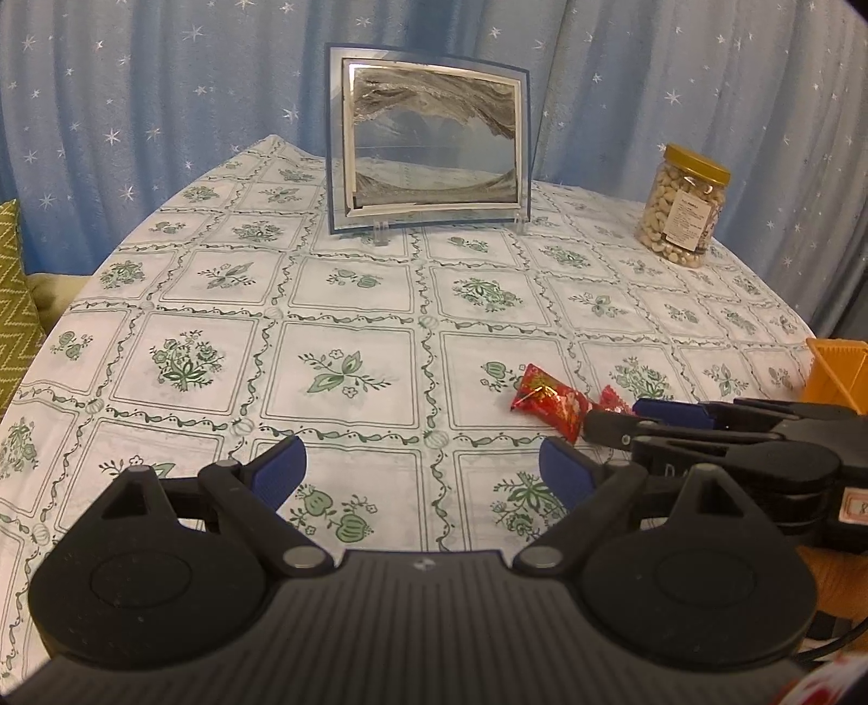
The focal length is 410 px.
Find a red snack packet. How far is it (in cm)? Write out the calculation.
Pixel: (543, 397)
Edges: (542, 420), (562, 383)
Size in pixels = sqrt((562 - 542)^2 + (420 - 383)^2) = 42 px
Physical size: about 2.4 cm
Distance from the camera = focal length * physical size / size in pixels = 410 * 2.4 / 42 = 23.4 cm
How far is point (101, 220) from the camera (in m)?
0.60
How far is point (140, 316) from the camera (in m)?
0.24
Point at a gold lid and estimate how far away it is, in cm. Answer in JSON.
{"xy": [676, 155], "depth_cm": 37.6}
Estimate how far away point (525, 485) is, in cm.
18.7
